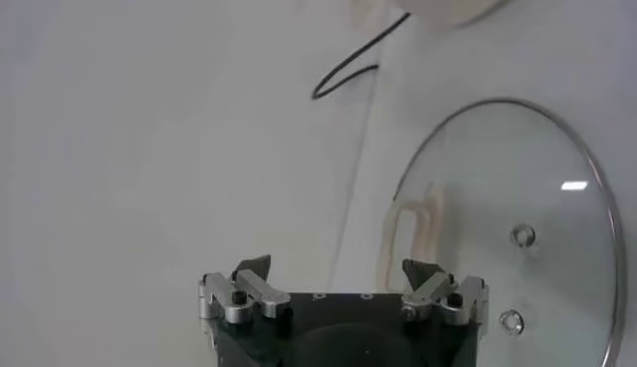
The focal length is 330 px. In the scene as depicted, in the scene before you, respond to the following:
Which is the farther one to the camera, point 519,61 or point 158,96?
point 158,96

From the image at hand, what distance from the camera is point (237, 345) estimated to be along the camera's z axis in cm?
12.9

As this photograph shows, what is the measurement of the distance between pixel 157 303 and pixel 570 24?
64.5 centimetres

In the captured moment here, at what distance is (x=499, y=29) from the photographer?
292 mm

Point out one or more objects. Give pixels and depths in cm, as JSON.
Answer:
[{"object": "lid", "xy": [528, 170], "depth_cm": 22.5}]

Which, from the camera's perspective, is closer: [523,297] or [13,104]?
[523,297]

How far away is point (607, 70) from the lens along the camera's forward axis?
7.54 inches

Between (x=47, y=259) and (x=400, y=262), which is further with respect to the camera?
(x=47, y=259)

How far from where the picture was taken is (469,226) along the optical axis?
0.890 ft

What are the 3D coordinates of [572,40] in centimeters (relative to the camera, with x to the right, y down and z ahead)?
(16.9, -9.7, 21.7)

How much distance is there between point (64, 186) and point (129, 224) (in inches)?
4.59

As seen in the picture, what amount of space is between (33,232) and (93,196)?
105 mm

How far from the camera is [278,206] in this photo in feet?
1.963

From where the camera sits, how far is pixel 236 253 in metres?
0.586

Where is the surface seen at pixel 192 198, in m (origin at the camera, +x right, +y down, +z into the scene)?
(-0.221, 0.024, 0.567)

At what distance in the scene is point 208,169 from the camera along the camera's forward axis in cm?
57.1

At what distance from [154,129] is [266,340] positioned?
0.515m

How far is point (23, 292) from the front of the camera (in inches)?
20.56
